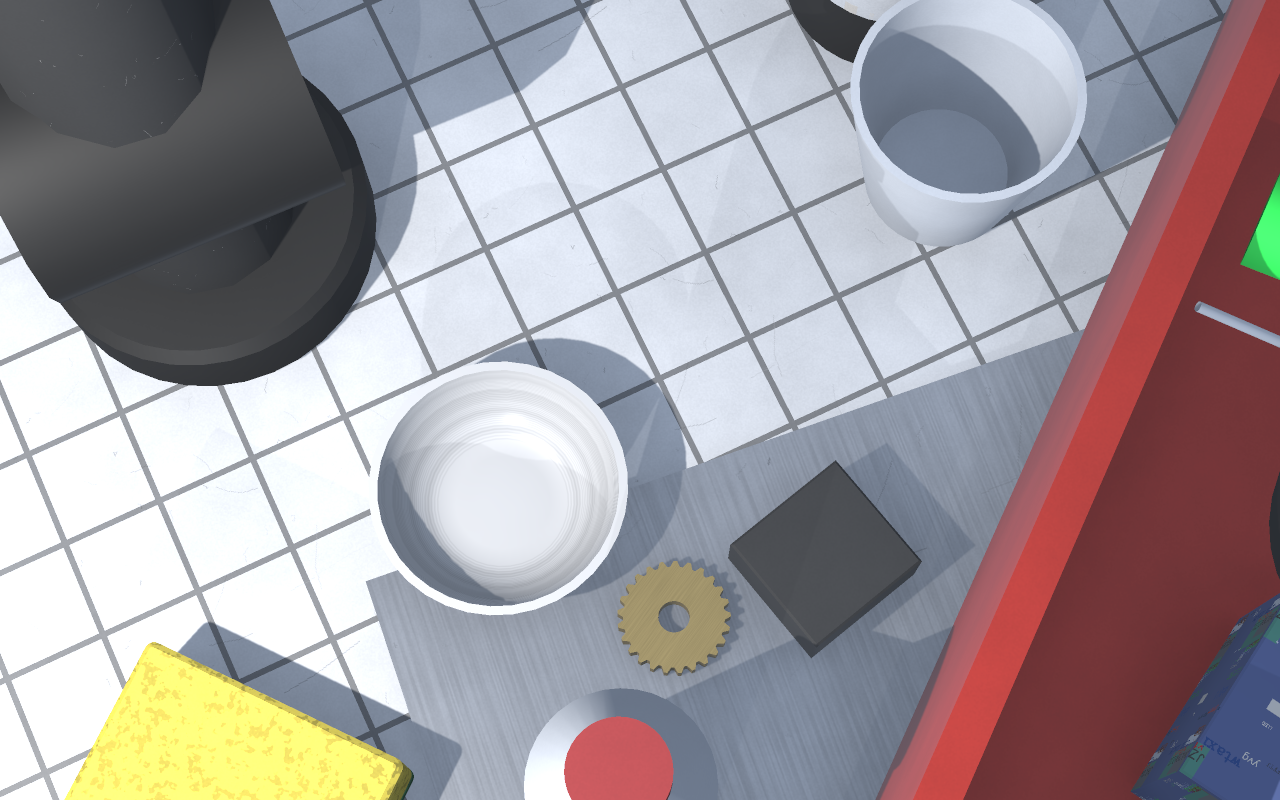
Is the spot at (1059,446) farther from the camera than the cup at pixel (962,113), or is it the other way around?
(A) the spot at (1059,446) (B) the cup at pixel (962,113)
B
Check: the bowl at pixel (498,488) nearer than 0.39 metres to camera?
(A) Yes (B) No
B
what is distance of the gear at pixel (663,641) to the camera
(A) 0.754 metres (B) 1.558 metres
A
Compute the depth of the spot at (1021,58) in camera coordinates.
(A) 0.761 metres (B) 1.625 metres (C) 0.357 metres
A
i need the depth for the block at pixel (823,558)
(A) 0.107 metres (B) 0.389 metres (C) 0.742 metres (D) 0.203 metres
C
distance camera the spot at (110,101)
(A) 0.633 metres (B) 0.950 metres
A
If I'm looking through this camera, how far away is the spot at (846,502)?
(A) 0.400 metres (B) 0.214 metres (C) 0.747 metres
C
